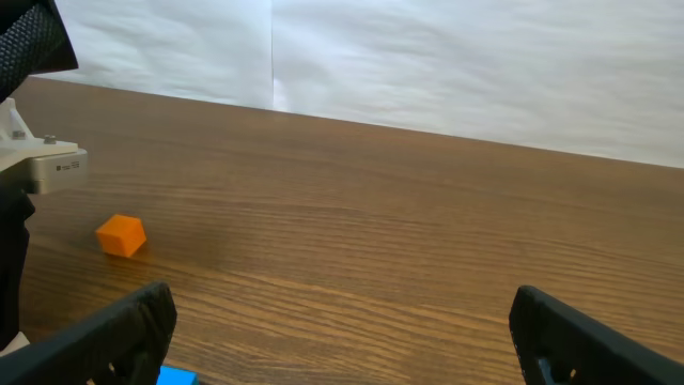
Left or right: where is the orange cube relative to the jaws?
Left.
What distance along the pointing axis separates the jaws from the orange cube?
183 millimetres.
